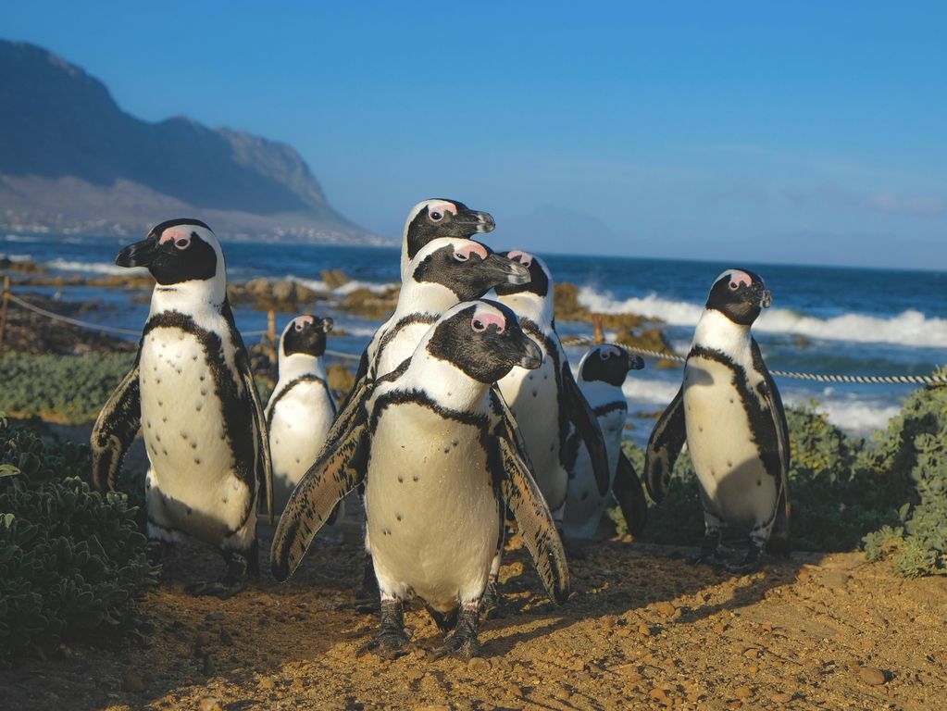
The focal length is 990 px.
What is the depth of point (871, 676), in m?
3.484
